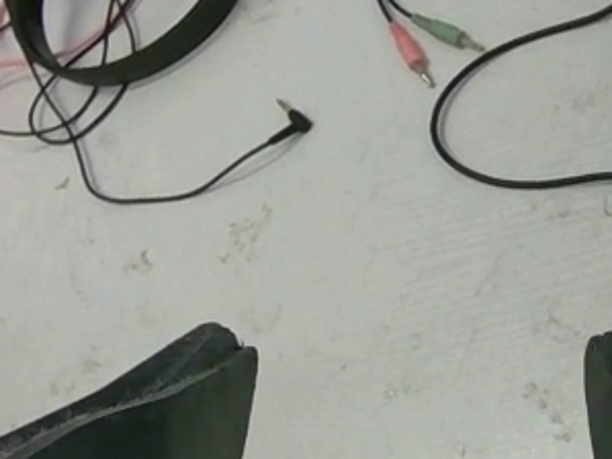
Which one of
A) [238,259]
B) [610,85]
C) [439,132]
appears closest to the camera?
[610,85]

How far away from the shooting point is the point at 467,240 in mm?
395

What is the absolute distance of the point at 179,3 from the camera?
571 millimetres

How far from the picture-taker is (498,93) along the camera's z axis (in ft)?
1.362

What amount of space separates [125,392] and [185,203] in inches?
15.47

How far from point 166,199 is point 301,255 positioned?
0.103m

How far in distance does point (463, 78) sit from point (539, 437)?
179mm

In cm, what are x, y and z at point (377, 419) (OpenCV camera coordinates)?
(3.2, 8.3, 38.7)

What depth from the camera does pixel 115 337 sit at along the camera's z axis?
49.2cm

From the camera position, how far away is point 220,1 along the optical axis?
0.529 metres

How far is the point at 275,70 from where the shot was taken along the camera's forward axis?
19.77 inches

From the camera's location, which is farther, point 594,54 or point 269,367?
point 269,367

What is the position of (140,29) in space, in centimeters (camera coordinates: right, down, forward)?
(-10.2, -12.5, 57.9)

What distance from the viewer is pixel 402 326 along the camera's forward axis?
1.303 feet

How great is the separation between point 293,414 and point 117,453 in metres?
0.324

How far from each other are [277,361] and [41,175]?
0.232m

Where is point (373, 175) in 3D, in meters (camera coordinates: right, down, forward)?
(0.034, -0.027, 0.438)

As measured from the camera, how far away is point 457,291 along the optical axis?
0.388 meters

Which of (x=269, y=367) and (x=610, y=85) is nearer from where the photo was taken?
(x=610, y=85)

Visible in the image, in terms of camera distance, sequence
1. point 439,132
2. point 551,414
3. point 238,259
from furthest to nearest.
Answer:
point 238,259, point 439,132, point 551,414

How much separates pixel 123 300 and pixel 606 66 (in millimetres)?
281

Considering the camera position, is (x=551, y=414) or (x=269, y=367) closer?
(x=551, y=414)

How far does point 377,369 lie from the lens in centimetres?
39.6
